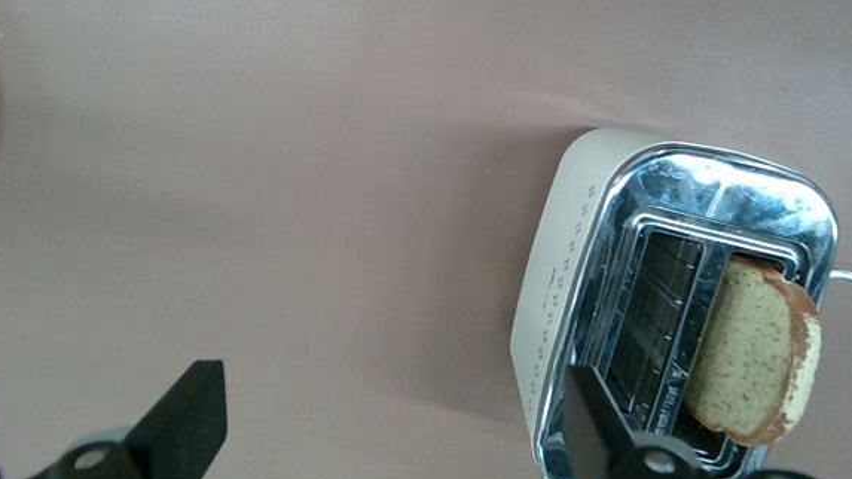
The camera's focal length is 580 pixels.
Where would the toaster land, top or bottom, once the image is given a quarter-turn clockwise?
Bottom
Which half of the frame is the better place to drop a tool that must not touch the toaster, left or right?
Left
